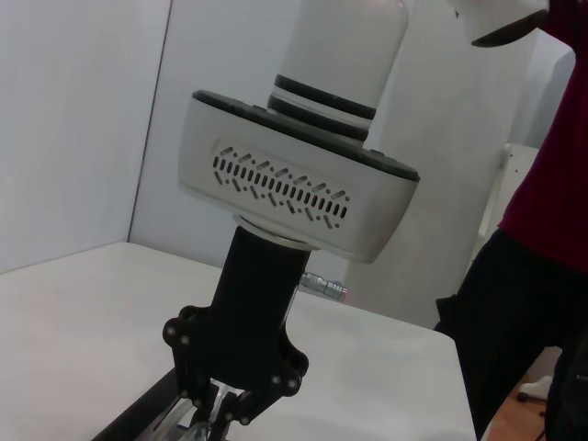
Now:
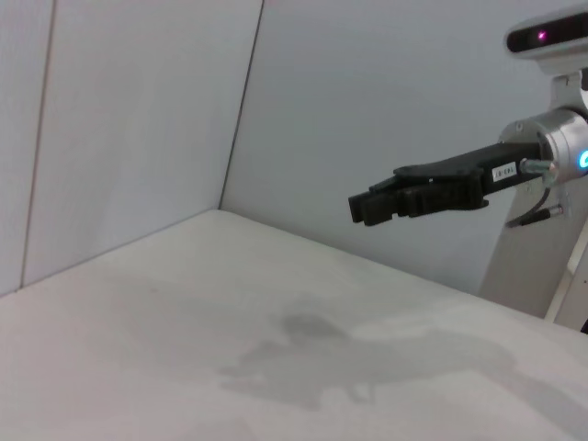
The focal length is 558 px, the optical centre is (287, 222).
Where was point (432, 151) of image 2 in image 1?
hidden
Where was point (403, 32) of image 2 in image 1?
[265, 97]
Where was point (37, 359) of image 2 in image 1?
out of view
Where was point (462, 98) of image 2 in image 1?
hidden
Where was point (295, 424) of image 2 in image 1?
[152, 353]
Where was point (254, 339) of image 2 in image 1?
[136, 313]
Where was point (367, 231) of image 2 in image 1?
hidden
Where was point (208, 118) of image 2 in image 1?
[115, 165]
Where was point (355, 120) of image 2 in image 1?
hidden
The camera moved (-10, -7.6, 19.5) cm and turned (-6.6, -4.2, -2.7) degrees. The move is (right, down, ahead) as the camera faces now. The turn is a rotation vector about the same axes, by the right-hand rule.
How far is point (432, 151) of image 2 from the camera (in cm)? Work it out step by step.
Same point in image 1: hidden, so can't triangulate
Depth by eye ≈ 71.0 cm
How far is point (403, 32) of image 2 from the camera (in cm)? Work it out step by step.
Same point in image 1: (265, 97)
Lens distortion: small
With the camera's turn undone = (265, 97) rotated by (6.6, 4.2, 2.7) degrees = (314, 27)
Disparity in x = 314 − 403 = -89 px
Pixels from centre = 314 − 287 = 27 px
Depth = (focal length × move right − pixels from centre × move ahead) / disparity = (558 × (-10) − 27 × 19.5) / (-89) = (-5580 − 526.5) / (-89) = -6106.5 / (-89) = 68.6 cm
